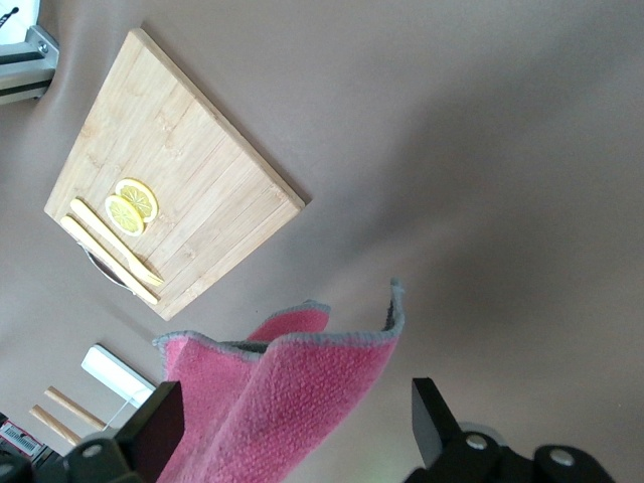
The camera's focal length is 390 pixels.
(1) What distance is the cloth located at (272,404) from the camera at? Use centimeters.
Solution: 16.0cm
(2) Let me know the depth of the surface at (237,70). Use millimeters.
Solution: 371mm
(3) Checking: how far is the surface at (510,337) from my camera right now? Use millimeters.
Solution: 430mm
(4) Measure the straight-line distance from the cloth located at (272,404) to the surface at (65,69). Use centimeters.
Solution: 46.4cm
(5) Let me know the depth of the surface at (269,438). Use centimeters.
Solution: 15.7cm
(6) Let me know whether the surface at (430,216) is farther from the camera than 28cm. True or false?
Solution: true
